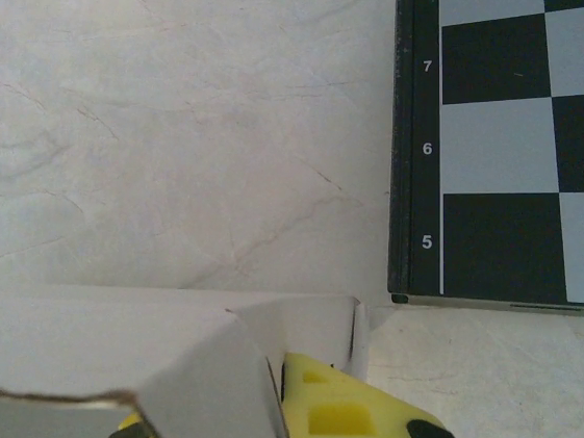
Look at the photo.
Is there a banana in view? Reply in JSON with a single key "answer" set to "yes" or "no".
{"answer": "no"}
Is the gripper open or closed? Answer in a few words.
Open, with its fingers apart
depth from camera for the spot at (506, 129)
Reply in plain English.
The spot at (506, 129) lies at roughly 16.6 centimeters from the camera.
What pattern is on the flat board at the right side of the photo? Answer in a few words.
Black and white checkered squares
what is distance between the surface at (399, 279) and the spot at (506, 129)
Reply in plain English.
The vector from the surface at (399, 279) to the spot at (506, 129) has a length of 7.3 centimeters.
